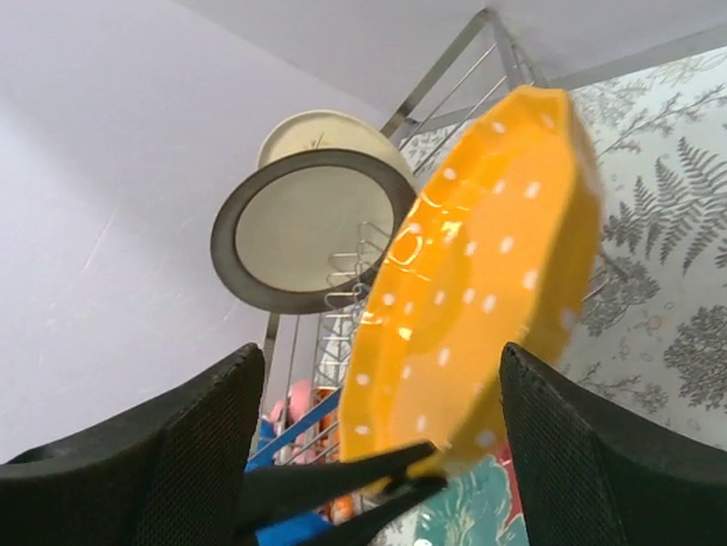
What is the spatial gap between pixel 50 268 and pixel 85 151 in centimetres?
15.1

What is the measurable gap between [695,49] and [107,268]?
67.7 cm

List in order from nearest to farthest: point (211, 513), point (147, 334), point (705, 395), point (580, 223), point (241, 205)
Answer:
point (211, 513)
point (580, 223)
point (705, 395)
point (241, 205)
point (147, 334)

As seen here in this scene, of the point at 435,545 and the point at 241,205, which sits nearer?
the point at 435,545

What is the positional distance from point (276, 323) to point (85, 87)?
0.377 m

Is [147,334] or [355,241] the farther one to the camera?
[147,334]

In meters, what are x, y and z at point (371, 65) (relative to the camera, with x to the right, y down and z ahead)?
(0.011, -0.262, 0.694)

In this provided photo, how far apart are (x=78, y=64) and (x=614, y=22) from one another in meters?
0.608

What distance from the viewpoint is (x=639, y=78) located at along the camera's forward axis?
1.386 feet

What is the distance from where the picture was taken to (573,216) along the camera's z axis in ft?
0.573

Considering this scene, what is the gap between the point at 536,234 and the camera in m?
0.192

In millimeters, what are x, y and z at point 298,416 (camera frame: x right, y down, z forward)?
(-78, 173, 655)

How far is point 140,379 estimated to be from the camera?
2.420ft

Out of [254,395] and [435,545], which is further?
[435,545]

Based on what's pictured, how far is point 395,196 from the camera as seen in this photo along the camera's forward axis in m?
0.565

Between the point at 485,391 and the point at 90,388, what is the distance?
0.674m

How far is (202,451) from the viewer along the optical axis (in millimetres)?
101

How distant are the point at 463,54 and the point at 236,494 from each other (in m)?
0.520

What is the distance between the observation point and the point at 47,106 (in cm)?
67.2

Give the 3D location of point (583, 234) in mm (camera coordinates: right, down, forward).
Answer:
(73, -13, 177)

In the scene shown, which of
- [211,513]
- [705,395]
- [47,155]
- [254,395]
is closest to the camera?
[211,513]

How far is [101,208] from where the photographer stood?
70.3cm

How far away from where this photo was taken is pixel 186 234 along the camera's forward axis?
29.34 inches
